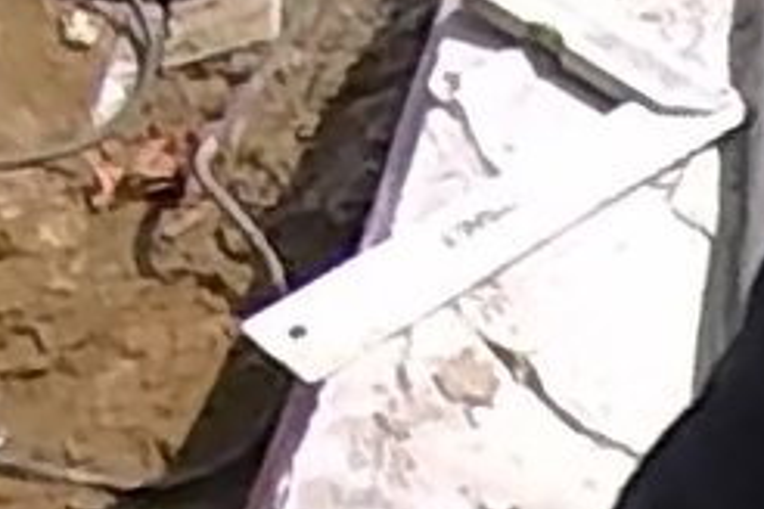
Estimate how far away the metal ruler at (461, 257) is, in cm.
80.1
